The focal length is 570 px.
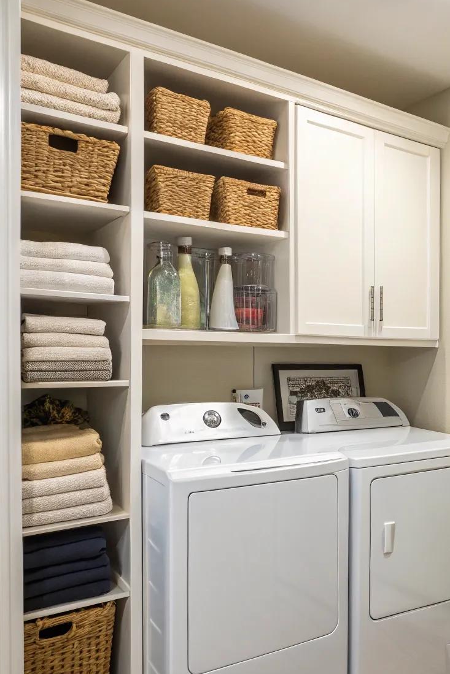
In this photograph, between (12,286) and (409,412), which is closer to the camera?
(12,286)

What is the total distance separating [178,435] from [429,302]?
1.32 metres

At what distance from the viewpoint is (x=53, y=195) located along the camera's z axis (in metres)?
1.79

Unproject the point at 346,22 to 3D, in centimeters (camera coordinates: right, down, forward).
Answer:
(45, -115, 219)

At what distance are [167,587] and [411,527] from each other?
95cm

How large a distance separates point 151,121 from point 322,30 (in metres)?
0.79

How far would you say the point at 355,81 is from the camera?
2657mm

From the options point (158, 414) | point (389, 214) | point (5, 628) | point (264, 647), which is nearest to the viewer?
point (5, 628)

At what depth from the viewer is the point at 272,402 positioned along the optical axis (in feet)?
8.48

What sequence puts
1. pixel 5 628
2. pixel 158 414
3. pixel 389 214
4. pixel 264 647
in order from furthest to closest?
pixel 389 214 > pixel 158 414 > pixel 264 647 > pixel 5 628

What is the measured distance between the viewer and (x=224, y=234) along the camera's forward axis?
2.16 m

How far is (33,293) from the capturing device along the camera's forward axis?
1689 mm

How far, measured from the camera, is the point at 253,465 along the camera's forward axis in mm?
1754

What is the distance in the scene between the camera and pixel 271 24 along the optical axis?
223 centimetres

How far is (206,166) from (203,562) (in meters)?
1.46

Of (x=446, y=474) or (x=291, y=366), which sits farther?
(x=291, y=366)

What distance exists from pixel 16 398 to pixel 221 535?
70 centimetres

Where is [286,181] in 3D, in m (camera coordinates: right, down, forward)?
(0.24, -0.58, 2.22)

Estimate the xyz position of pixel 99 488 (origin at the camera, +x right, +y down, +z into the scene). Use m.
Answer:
(-0.39, 0.47, 1.77)

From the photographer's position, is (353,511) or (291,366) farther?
(291,366)

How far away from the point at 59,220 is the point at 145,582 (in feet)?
4.05

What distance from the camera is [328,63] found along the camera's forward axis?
8.22 feet

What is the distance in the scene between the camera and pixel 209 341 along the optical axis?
204cm
